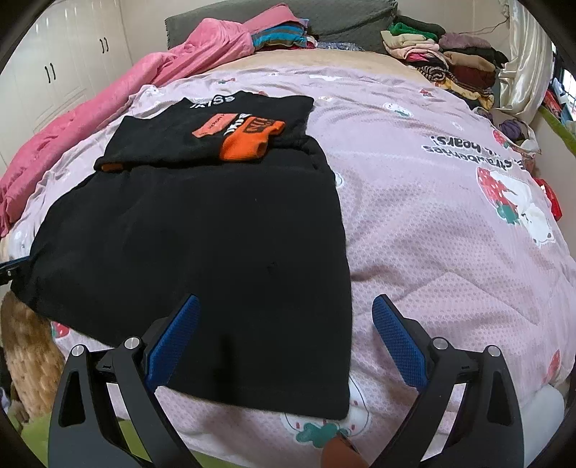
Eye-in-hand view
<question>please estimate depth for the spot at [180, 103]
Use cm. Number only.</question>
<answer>36.9</answer>
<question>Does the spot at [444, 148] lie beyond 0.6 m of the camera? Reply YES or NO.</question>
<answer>NO</answer>
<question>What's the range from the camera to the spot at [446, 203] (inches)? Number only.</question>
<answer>6.0</answer>
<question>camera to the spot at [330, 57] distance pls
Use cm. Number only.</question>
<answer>89.6</answer>
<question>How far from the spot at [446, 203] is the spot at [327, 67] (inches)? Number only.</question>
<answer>23.6</answer>
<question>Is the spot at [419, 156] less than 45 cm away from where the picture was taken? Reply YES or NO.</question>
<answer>YES</answer>
